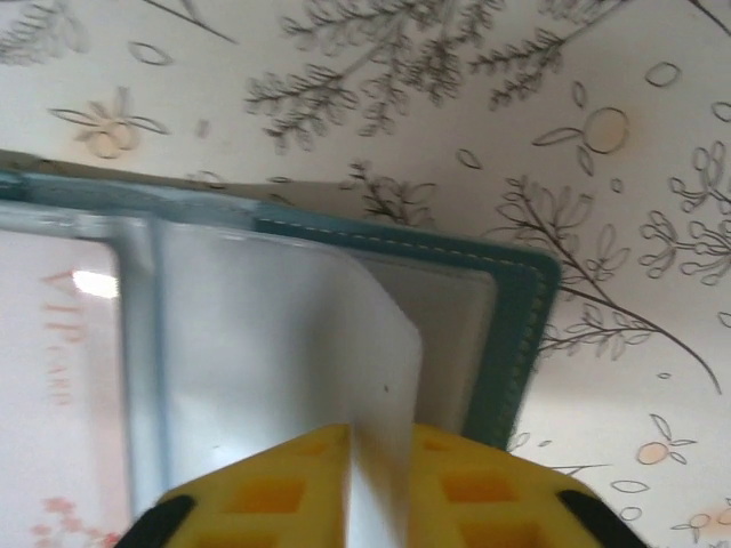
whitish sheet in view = Yes
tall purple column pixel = Can't see any tall purple column
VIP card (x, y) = [57, 344]
